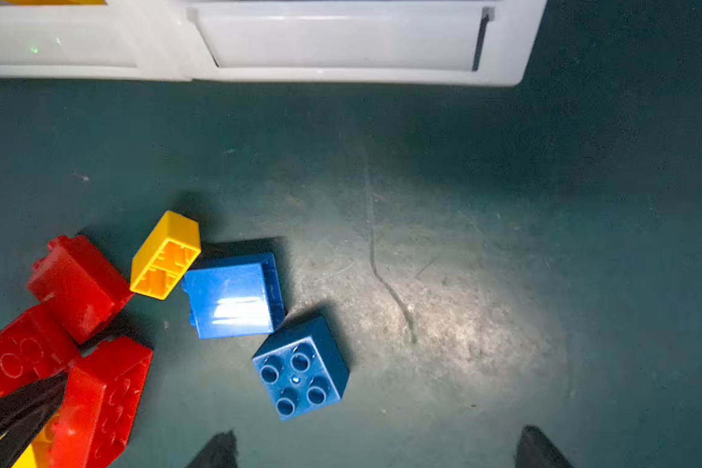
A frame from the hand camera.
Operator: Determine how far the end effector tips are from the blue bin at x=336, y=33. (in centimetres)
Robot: Around 11.4 cm
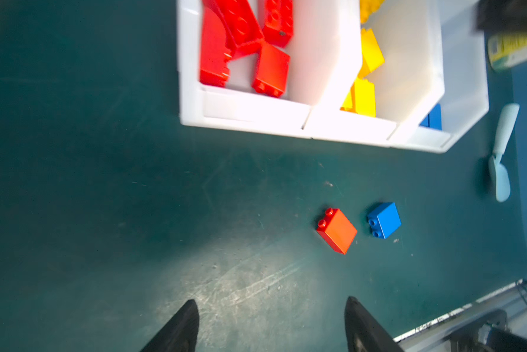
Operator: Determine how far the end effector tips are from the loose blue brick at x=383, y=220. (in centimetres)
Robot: Around 21.7 cm
